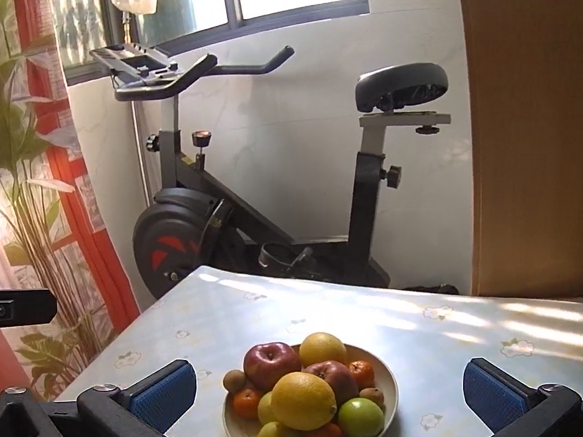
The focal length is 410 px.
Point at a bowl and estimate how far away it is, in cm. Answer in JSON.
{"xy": [240, 430], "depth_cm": 42.8}
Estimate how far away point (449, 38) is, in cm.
96.1
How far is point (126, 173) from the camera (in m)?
1.358
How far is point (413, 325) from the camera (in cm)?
57.2
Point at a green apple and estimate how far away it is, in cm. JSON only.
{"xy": [362, 420], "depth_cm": 38.4}
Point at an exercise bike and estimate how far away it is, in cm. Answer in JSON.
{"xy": [194, 225], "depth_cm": 115.9}
